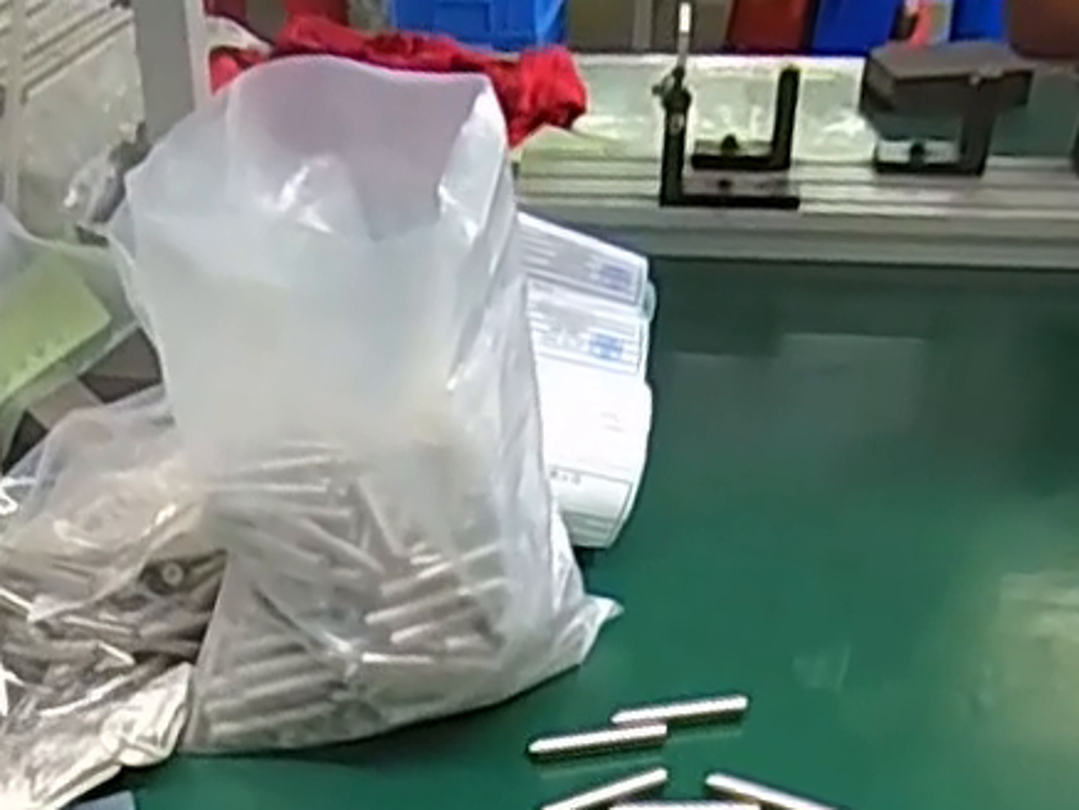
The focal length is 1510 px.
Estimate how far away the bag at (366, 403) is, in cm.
50.2
